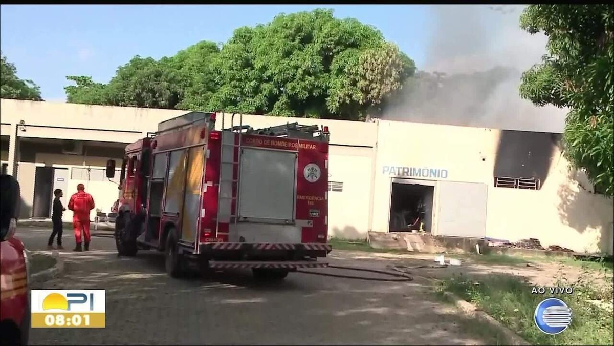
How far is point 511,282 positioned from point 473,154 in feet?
41.6

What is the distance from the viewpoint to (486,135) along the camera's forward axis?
21500 mm

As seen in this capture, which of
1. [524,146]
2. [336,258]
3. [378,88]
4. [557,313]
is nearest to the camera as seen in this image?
[557,313]

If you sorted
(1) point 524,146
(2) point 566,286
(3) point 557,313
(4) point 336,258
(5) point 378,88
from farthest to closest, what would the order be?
(5) point 378,88 → (1) point 524,146 → (4) point 336,258 → (2) point 566,286 → (3) point 557,313

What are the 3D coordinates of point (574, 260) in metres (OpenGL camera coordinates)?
(7.78, -2.55, -17.31)

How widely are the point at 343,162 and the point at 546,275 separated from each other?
10.1 metres

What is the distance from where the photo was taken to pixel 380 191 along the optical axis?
70.4 ft

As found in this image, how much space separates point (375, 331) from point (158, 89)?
22145 millimetres

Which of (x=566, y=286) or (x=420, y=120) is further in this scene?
(x=420, y=120)

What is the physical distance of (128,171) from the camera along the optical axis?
13.3 metres

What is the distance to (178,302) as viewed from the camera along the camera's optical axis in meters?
8.00

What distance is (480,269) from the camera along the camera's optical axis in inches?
563

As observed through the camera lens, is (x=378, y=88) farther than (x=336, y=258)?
Yes

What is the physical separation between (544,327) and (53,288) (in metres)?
6.28

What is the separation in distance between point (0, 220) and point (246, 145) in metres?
6.21

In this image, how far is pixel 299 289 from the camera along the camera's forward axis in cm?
977

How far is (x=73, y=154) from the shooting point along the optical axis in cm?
2331

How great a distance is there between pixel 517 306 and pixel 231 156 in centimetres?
472

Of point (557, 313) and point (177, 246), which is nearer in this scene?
point (557, 313)

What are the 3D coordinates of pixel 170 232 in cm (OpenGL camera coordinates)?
(-236, -104, -1031)

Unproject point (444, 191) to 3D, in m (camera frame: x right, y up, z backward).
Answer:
(4.99, -0.67, -21.62)

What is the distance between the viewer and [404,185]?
21.9 m

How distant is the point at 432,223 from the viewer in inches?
859
